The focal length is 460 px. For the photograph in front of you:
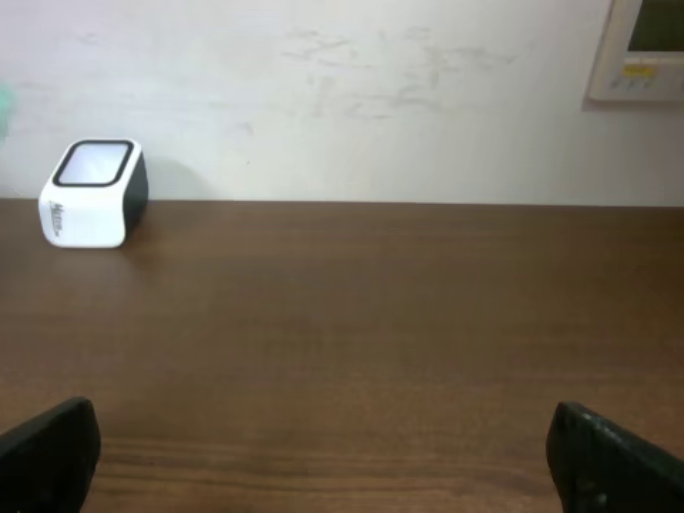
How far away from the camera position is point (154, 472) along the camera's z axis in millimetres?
267

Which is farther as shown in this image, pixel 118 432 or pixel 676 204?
pixel 676 204

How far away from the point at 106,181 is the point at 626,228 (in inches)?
24.66

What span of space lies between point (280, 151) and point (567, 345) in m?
0.399

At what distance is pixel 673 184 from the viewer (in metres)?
0.653

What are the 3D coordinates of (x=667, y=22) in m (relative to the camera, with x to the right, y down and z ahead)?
(0.372, -0.269, 0.542)

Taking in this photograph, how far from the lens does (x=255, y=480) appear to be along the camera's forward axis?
0.266 metres

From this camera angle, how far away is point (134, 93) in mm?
553

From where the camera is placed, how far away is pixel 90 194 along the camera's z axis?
1.553 feet

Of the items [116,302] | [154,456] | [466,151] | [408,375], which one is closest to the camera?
[154,456]

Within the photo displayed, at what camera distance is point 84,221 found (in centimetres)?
47.9

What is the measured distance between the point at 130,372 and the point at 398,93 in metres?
0.434

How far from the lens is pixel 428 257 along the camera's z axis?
51.1 cm

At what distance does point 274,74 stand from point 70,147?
256 millimetres

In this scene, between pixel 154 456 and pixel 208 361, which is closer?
pixel 154 456

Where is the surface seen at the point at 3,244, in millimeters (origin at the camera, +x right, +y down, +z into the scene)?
(-380, -14, 498)

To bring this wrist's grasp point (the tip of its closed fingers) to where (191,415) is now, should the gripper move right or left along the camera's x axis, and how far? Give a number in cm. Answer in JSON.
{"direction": "left", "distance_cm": 9.6}

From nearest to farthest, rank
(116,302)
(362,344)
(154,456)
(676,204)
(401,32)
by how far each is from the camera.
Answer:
1. (154,456)
2. (362,344)
3. (116,302)
4. (401,32)
5. (676,204)

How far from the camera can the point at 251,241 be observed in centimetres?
52.4

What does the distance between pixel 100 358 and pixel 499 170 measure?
523 millimetres

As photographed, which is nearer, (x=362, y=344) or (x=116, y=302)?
(x=362, y=344)

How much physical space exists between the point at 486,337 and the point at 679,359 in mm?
150

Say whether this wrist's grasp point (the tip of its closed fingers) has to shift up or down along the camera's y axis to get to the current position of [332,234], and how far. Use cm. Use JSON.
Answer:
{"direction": "up", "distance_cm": 6.1}

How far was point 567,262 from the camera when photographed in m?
0.516

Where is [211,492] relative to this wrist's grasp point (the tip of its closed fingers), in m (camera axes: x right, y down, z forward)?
(-0.070, 0.100, 0.164)

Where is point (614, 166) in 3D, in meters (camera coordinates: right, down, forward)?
(0.365, -0.122, 0.633)

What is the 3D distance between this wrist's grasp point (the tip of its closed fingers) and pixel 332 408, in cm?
23.4
